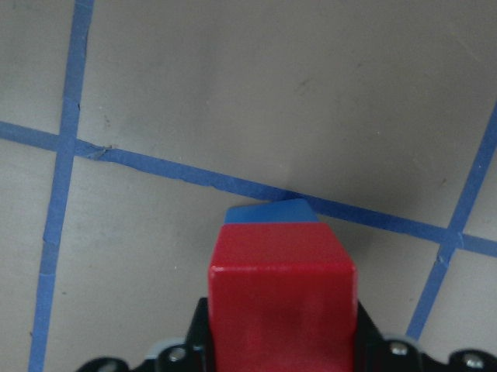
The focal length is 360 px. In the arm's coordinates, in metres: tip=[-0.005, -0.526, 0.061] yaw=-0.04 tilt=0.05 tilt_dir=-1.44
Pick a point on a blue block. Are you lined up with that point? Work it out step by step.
Blue block: pixel (296, 209)
Where the gripper would land: (276, 315)
Error right in the image ≈ 0.014 m
Error up in the image ≈ 0.039 m
Image right, in the arm's axes = (cos(yaw), sin(yaw)) = (cos(-0.04), sin(-0.04)) = (0.999, -0.040)
Image up, in the arm's axes = (-sin(yaw), cos(yaw)) = (0.040, 0.999)
Move = error right × image right + error up × image up = 0.014 × (0.999, -0.040) + 0.039 × (0.040, 0.999) = (0.016, 0.038) m
Goal = tip + move = (-0.005, -0.526) + (0.016, 0.038) = (0.011, -0.488) m
Length of the move = √(0.016² + 0.038²) = 0.041 m
Lined up (within 0.02 m)? 0.041 ≥ 0.02, so no
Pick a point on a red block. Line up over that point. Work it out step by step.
Red block: pixel (283, 278)
Where the gripper would land: (276, 315)
Error right in the image ≈ 0.000 m
Error up in the image ≈ 0.033 m
Image right, in the arm's axes = (cos(yaw), sin(yaw)) = (cos(-0.04), sin(-0.04)) = (0.999, -0.040)
Image up, in the arm's axes = (-sin(yaw), cos(yaw)) = (0.040, 0.999)
Move = error right × image right + error up × image up = 0.000 × (0.999, -0.040) + 0.033 × (0.040, 0.999) = (0.001, 0.033) m
Goal = tip + move = (-0.005, -0.526) + (0.001, 0.033) = (-0.004, -0.493) m
Length of the move = √(0.001² + 0.033²) = 0.033 m
Already lined up (within 0.02 m)? 0.033 ≥ 0.02, so no
